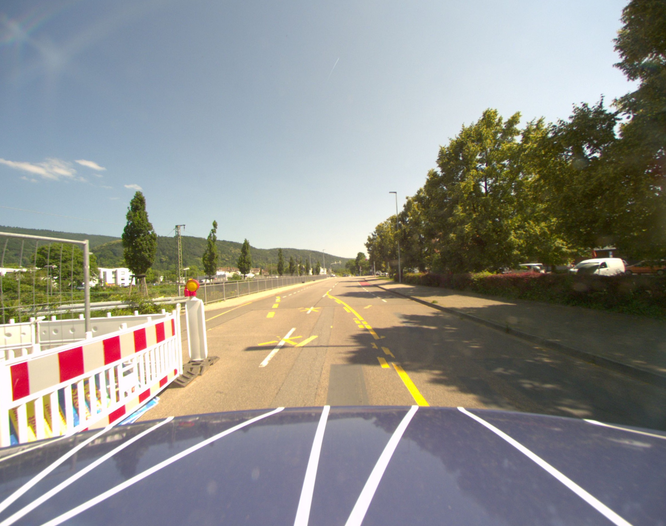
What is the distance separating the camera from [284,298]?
1871 cm

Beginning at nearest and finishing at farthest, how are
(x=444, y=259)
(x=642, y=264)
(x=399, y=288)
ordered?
1. (x=642, y=264)
2. (x=444, y=259)
3. (x=399, y=288)

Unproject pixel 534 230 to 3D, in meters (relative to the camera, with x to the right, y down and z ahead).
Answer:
(10.44, -1.65, 13.86)

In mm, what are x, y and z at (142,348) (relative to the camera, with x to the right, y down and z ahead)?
(-2360, 1065, 3119)

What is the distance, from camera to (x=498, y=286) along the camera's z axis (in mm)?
11419

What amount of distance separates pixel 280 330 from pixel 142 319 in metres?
6.79

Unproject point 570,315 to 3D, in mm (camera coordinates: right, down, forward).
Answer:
(6816, 1523, 7581)

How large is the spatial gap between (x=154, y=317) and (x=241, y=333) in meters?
5.86

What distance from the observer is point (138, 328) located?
3771mm

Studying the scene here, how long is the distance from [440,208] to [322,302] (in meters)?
10.4

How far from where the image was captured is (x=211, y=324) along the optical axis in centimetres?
961

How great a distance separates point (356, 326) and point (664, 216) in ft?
25.4

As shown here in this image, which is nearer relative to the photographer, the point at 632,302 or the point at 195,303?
the point at 632,302

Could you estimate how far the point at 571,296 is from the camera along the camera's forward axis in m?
8.01

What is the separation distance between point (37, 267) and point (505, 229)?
105 metres

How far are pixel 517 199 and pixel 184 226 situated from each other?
3766 cm

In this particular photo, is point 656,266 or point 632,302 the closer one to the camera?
point 632,302

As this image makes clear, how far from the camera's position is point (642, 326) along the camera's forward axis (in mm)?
6022

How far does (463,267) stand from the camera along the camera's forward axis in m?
19.4

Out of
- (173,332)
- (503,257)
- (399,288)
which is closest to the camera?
(173,332)

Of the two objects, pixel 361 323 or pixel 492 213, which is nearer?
pixel 361 323

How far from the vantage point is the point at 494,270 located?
18195mm

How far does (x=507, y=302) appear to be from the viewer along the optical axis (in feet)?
34.9
